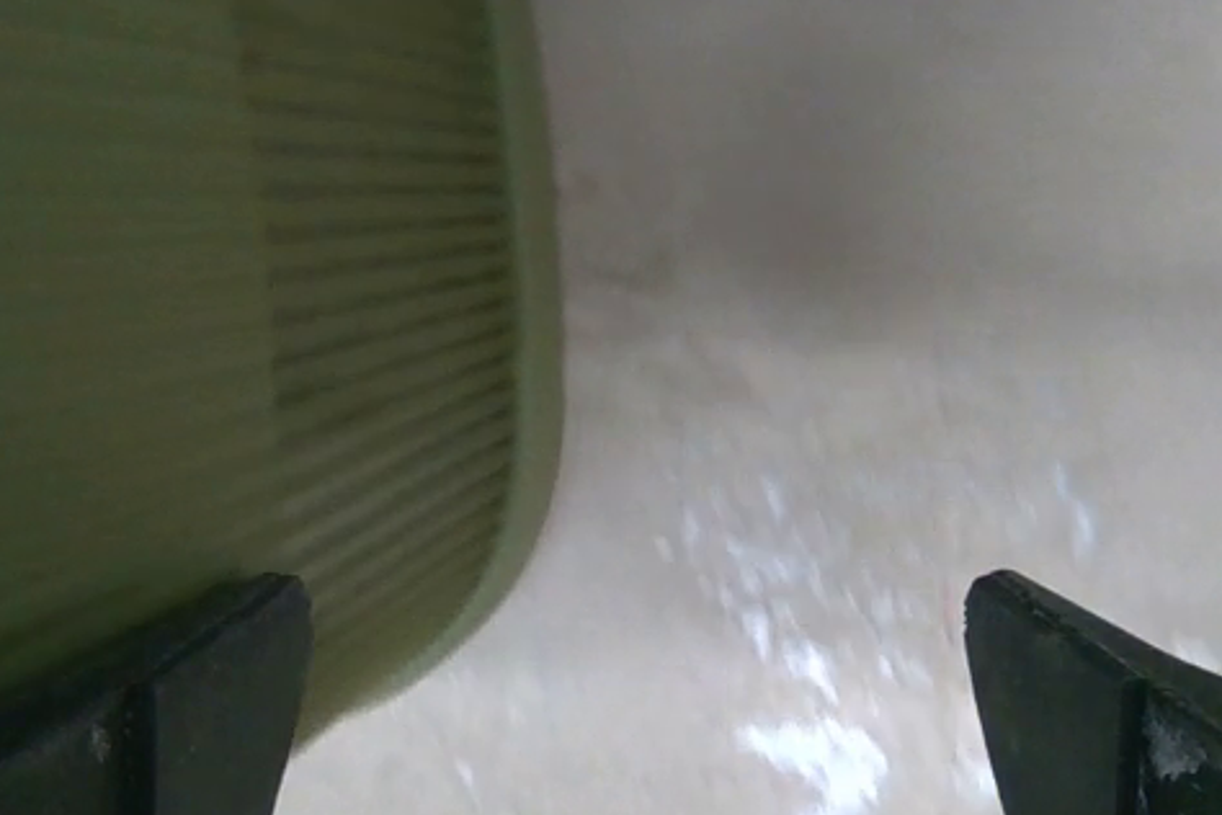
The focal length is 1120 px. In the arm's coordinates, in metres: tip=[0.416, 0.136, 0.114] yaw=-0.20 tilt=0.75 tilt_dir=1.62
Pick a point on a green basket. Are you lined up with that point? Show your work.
Green basket: pixel (42, 225)
Where the gripper would land if lowered vertically: (739, 468)
Gap right in the image ≈ -0.048 m
Gap up in the image ≈ 0.047 m
Image right, in the arm's axes = (cos(yaw), sin(yaw)) = (cos(-0.20), sin(-0.20)) = (0.980, -0.199)
Image up, in the arm's axes = (-sin(yaw), cos(yaw)) = (0.199, 0.980)
Move = gap right × image right + gap up × image up = -0.048 × (0.980, -0.199) + 0.047 × (0.199, 0.980) = (-0.038, 0.056) m
New position = tip + move = (0.416, 0.136) + (-0.038, 0.056) = (0.378, 0.192) m
Length of the move = √((-0.038)² + 0.056²) = 0.068 m
Lined up (within 0.02 m)? 0.068 ≥ 0.02, so no
